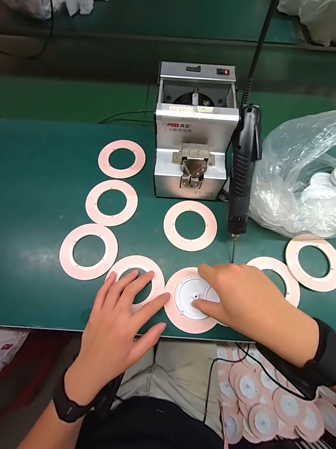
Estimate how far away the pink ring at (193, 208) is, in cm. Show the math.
Edge pixels: (163, 225), (217, 225)
Physical span ≈ 10.5 cm
Apparent span = 217 - 163 = 54 px
Focal length ≈ 180 px
Depth = focal length * physical span / apparent span = 180 * 10.5 / 54 = 35.0 cm
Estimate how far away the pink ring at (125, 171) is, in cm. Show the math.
Edge pixels: (97, 159), (145, 159)
Physical span ≈ 10.7 cm
Apparent span = 145 - 97 = 48 px
Depth = focal length * physical span / apparent span = 180 * 10.7 / 48 = 40.1 cm
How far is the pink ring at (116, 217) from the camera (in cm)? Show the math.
Edge pixels: (85, 202), (138, 202)
Physical span ≈ 10.7 cm
Apparent span = 138 - 85 = 53 px
Depth = focal length * physical span / apparent span = 180 * 10.7 / 53 = 36.3 cm
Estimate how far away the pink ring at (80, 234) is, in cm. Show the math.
Edge pixels: (59, 251), (117, 251)
Physical span ≈ 10.7 cm
Apparent span = 117 - 59 = 58 px
Depth = focal length * physical span / apparent span = 180 * 10.7 / 58 = 33.2 cm
